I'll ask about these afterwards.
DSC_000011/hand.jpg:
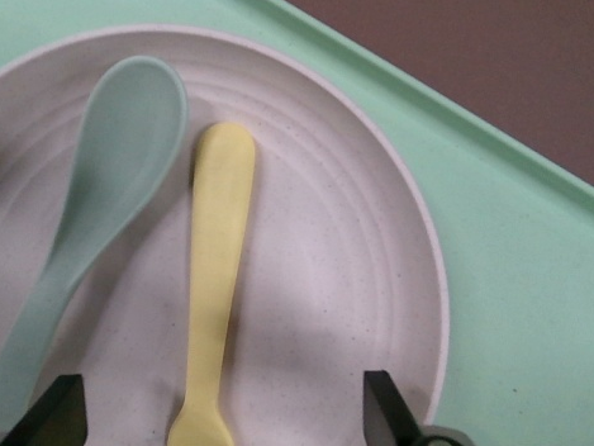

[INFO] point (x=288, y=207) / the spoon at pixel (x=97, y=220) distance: 7.0 cm
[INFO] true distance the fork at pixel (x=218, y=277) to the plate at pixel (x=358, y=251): 5.3 cm
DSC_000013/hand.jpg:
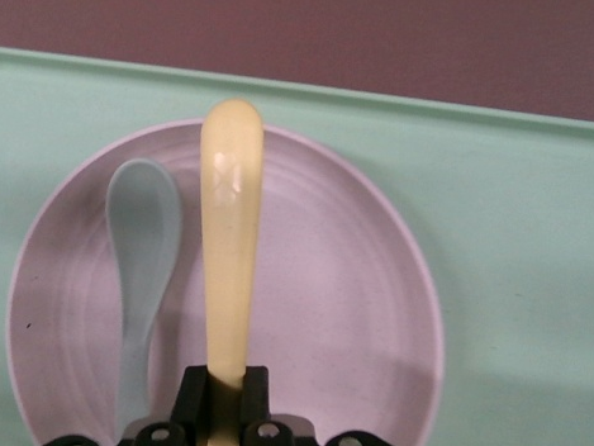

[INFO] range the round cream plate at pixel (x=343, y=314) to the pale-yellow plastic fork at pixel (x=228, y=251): 10.8 cm
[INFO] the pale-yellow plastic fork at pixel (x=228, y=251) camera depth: 13.8 cm
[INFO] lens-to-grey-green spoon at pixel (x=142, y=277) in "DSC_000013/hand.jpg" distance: 22.5 cm
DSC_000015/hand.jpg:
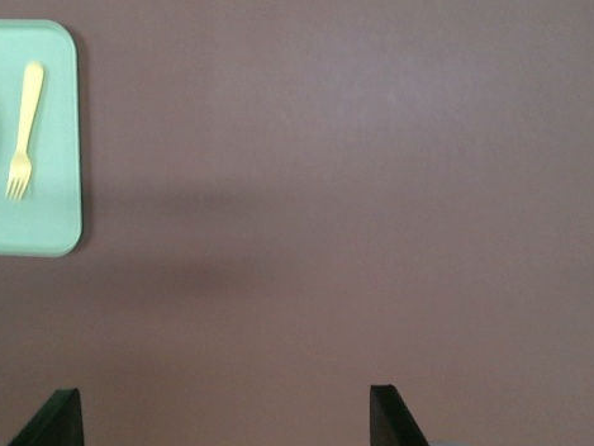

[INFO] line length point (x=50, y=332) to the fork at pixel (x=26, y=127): 25.2 cm
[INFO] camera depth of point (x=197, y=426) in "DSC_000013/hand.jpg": 12.8 cm
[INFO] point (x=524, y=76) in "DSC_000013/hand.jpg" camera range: 22.3 cm
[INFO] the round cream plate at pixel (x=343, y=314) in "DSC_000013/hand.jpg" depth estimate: 23.1 cm
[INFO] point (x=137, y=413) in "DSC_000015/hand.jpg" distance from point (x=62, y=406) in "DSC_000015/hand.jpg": 53.4 cm
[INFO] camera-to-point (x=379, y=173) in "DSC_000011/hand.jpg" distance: 17.4 cm
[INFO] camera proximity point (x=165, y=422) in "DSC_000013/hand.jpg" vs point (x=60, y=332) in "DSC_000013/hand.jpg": point (x=165, y=422) in "DSC_000013/hand.jpg"
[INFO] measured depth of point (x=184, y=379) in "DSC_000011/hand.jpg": 18.4 cm
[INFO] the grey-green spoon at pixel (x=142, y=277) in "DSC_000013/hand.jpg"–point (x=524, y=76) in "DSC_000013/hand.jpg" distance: 19.5 cm
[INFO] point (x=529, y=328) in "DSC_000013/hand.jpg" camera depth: 22.5 cm
